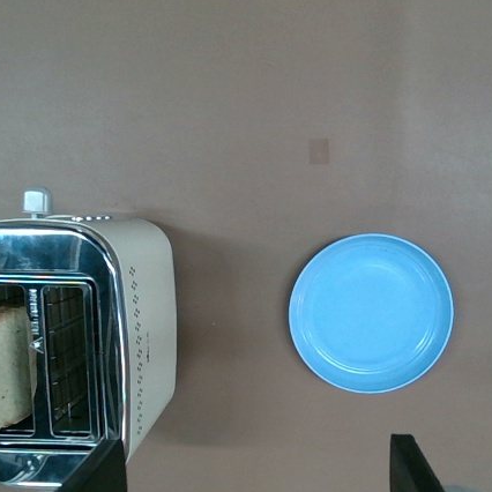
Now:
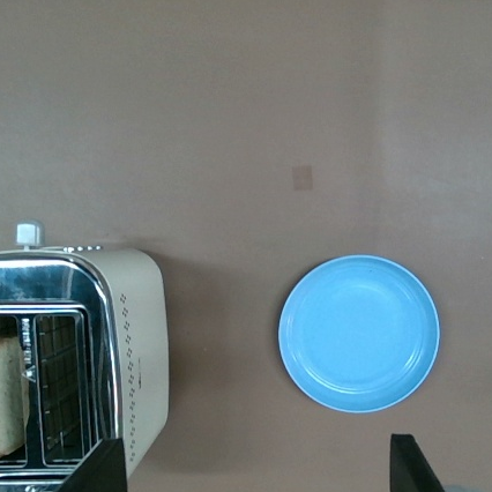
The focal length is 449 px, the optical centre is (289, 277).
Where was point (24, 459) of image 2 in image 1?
[32, 428]
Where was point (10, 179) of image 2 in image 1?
[18, 143]
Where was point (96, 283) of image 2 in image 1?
[105, 255]
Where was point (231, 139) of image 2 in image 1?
[246, 107]
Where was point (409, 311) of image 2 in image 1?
[423, 292]
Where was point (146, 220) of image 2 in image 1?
[156, 190]
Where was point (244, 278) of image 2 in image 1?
[255, 253]
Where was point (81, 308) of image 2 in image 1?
[89, 280]
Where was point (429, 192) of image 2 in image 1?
[450, 170]
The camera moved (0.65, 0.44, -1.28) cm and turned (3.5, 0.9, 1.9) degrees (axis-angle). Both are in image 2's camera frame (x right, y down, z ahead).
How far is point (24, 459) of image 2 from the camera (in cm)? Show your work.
Match in image 1: (32, 428)
Lens distortion: small
With the camera's turn undone = (32, 428) rotated by (-3.5, -0.9, -1.9) degrees = (22, 470)
Parallax in y = 470 - 459 = 11 px
Pixels from centre = 470 - 277 = 193 px
Depth = (focal length * move down - pixels from centre * move ahead) / parallax = (449 * 0.44 - 193 * (-1.28)) / 11 = (197.56 - (-247.04)) / 11 = 444.6 / 11 = 40.4 cm
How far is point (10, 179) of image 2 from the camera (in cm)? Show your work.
Match in image 1: (18, 143)
Lens distortion: small
With the camera's turn undone = (18, 143) rotated by (-3.5, -0.9, -1.9) degrees = (9, 180)
Parallax in x = 9 - 10 = -1 px, too small to triangulate
Depth ~ 55.7 cm
